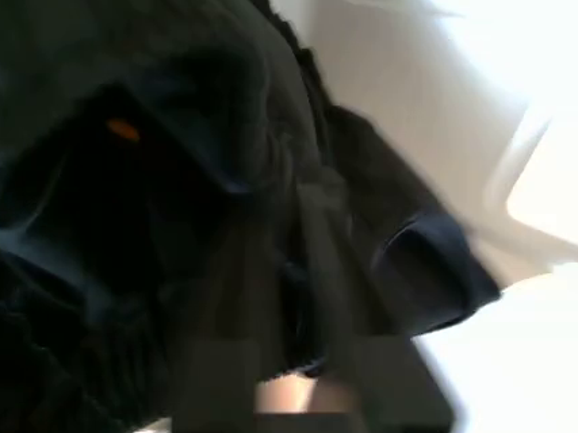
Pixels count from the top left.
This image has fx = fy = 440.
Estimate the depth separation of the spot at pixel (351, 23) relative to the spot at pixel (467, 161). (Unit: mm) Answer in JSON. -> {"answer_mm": 101}
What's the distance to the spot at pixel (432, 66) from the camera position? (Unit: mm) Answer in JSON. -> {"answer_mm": 397}
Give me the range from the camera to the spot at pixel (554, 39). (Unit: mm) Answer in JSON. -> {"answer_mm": 335}
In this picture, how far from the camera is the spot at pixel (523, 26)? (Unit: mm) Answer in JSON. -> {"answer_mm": 349}
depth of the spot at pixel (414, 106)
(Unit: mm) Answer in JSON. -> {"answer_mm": 398}
